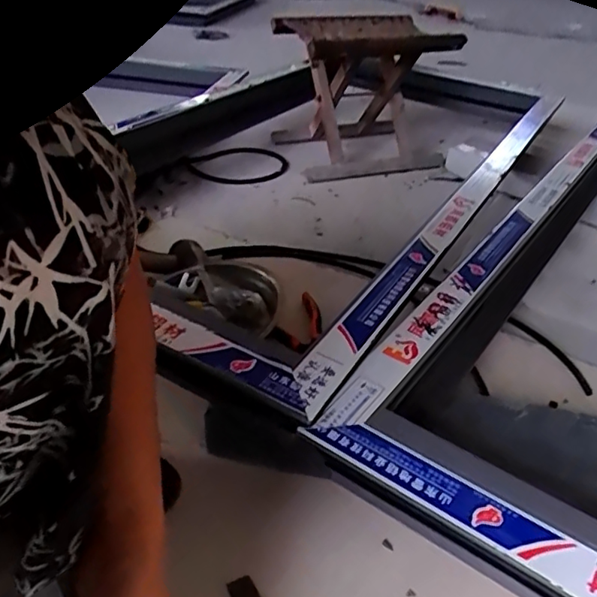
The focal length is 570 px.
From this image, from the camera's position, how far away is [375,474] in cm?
41.2

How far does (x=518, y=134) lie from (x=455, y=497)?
90.2cm

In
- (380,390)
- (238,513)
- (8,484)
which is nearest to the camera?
(8,484)

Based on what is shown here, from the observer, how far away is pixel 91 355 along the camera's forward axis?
0.24 m

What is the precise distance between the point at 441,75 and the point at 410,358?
5.137 ft

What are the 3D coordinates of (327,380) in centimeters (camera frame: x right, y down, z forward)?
(2.4, 6.8, 47.2)

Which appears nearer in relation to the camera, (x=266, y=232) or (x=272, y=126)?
(x=266, y=232)

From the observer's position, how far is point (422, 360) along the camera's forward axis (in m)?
0.53

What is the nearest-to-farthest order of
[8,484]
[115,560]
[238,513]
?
[8,484] < [115,560] < [238,513]

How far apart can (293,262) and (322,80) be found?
0.47 meters

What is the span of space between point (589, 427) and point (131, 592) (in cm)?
43.4

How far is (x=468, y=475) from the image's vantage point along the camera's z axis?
409mm

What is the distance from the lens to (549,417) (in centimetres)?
56.1

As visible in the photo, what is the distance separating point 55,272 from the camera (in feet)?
0.63

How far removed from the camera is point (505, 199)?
1120mm

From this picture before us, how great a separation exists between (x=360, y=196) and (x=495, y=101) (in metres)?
0.54

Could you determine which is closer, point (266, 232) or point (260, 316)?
point (260, 316)

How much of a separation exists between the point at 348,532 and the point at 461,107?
131.1cm

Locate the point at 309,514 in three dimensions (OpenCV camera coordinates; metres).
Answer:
(0.011, 0.207, 0.546)

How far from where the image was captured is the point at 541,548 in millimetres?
369

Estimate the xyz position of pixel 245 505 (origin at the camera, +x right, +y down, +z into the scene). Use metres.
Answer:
(-0.052, 0.202, 0.557)

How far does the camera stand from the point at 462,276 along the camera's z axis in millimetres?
634

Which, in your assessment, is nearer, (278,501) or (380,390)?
(380,390)
